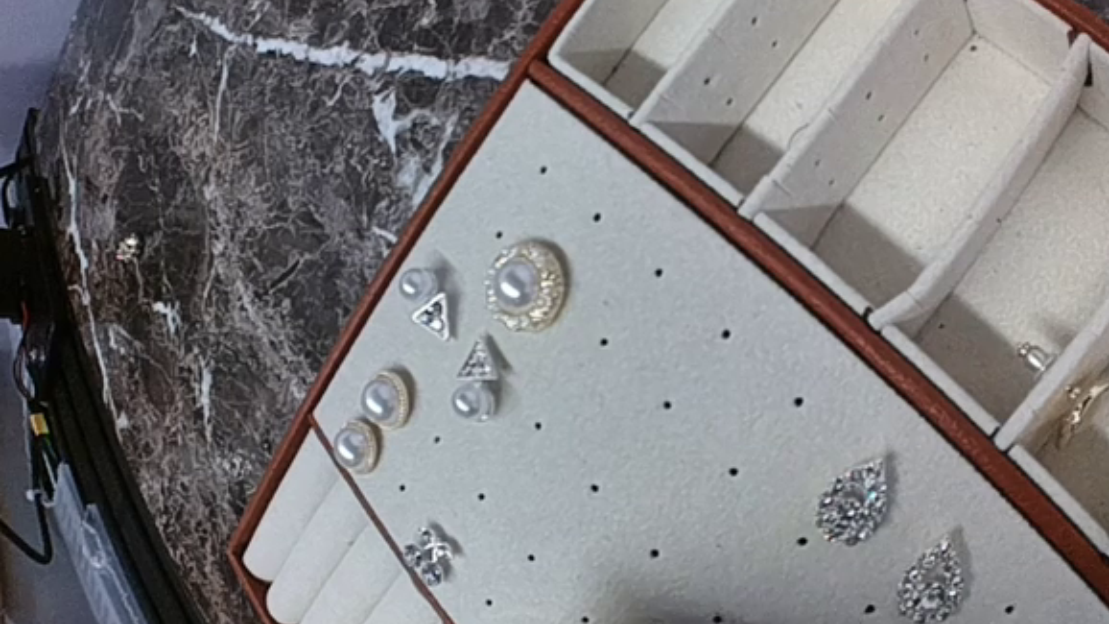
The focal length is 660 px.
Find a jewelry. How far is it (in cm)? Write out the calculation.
Position in the image: (526, 285)
Opposite edges: (525, 242), (525, 331)
Span in the image = 331 - 242 = 89 px
Actual span ≈ 1.5 cm
Distance from the camera = focal length × actual span / span in the image = 660 × 1.5 / 89 = 11.1 cm
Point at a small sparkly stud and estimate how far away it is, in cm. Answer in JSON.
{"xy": [931, 586], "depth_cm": 7.7}
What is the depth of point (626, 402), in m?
0.102
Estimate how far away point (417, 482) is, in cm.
12.2
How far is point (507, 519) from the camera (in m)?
0.111
